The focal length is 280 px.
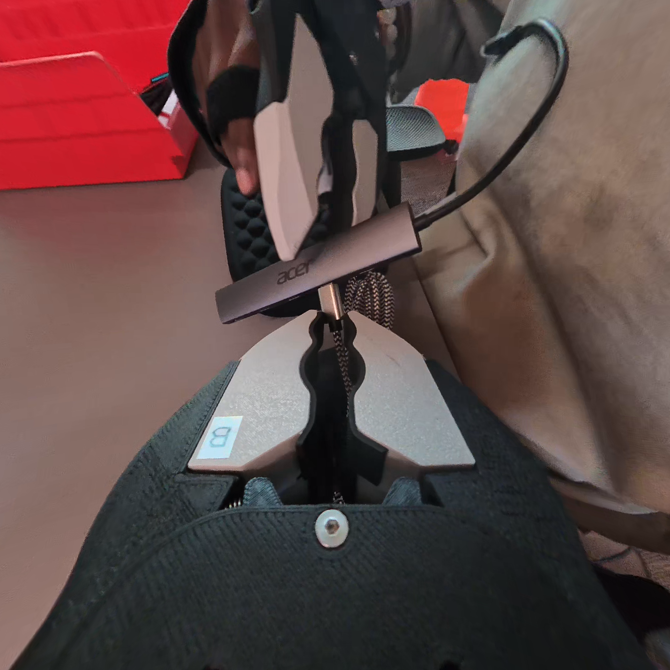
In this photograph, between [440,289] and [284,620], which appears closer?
[284,620]

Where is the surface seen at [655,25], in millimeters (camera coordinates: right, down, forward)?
(117, -113, 103)

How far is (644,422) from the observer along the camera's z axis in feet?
0.40

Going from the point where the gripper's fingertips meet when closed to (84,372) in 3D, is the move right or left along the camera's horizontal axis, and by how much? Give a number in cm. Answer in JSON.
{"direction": "left", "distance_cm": 18.5}

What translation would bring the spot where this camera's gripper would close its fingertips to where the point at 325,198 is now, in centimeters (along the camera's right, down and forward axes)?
(-0.5, -6.6, 1.3)

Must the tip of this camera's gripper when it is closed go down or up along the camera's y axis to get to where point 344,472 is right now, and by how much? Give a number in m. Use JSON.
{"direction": "down", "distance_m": 0.081}

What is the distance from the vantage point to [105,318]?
0.742 ft

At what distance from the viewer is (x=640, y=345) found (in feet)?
0.39

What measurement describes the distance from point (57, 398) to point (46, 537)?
8.7 cm

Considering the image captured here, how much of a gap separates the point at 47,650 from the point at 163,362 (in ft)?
0.62

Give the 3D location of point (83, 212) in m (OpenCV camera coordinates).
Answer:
(-0.252, -0.123, 0.282)

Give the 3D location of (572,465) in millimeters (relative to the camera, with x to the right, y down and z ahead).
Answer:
(143, 78, 169)

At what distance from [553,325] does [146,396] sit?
0.872 ft

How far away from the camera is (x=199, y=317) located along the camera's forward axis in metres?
0.22

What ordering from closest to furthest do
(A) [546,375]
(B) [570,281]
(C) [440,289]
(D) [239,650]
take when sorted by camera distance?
1. (D) [239,650]
2. (B) [570,281]
3. (A) [546,375]
4. (C) [440,289]

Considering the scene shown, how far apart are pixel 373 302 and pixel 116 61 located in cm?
47.6

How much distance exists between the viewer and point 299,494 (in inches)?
5.69

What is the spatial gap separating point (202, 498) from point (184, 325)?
188 millimetres

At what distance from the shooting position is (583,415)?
0.16 m

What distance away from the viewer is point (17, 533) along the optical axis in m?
0.17

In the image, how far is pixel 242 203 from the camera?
0.24 metres

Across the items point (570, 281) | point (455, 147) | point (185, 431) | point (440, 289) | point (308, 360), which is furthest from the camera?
point (455, 147)

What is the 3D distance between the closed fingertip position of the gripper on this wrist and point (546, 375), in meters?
0.13

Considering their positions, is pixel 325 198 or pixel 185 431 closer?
pixel 185 431

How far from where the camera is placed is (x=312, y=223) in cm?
11.8

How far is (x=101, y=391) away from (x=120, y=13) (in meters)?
0.42

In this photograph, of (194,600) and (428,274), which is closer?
(194,600)
